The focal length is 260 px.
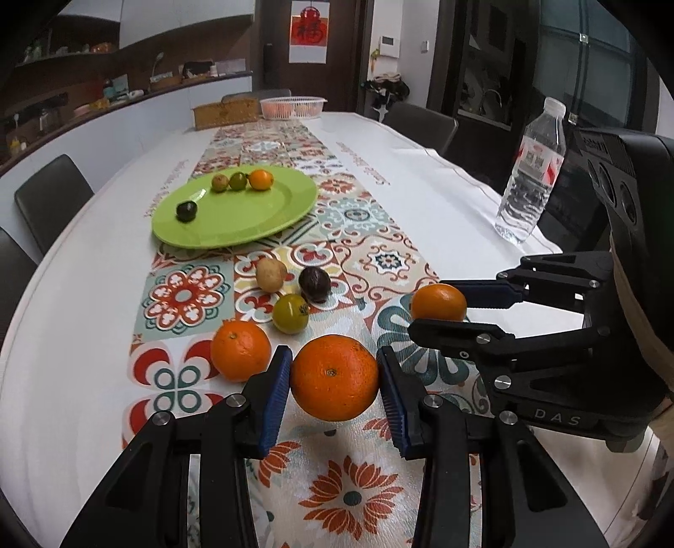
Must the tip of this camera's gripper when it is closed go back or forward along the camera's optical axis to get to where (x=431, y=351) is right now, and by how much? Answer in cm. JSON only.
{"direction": "forward", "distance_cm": 5.2}

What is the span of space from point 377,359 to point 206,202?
322 mm

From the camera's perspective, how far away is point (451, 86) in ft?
4.38

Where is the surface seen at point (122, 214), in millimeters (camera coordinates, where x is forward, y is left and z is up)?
(317, 357, 122)

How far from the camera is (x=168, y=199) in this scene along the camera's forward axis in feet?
0.97

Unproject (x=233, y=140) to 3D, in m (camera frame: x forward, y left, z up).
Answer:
(0.596, 0.278, 0.404)

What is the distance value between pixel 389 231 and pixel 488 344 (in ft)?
0.71

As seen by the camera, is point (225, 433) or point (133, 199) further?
point (133, 199)

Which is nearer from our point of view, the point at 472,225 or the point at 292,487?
the point at 292,487

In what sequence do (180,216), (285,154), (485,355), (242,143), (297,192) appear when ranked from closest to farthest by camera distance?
(485,355) → (180,216) → (297,192) → (285,154) → (242,143)

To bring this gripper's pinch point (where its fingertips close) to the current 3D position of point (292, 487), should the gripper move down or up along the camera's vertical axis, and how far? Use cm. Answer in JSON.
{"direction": "down", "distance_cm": 8.0}

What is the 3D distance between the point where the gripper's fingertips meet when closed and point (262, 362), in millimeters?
50

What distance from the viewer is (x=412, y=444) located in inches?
2.52

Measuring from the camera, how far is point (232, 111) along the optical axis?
2.472 ft

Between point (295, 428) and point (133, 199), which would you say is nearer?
point (295, 428)

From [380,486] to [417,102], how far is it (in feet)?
7.32

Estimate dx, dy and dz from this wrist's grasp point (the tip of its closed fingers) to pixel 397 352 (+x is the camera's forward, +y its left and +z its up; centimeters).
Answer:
(5.3, -4.7, -1.4)

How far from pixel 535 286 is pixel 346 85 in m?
2.56

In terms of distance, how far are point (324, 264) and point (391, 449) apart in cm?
17.2

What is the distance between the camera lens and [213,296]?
0.688 ft

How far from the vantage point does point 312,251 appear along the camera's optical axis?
0.26 metres

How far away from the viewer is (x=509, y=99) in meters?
1.84

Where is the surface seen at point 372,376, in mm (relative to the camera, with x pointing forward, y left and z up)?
(108, -17, -39)

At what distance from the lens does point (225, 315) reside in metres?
0.20

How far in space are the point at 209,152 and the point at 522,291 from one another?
66.5 cm

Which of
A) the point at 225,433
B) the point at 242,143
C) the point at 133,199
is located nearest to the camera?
the point at 225,433

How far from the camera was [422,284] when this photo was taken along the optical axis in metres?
0.23
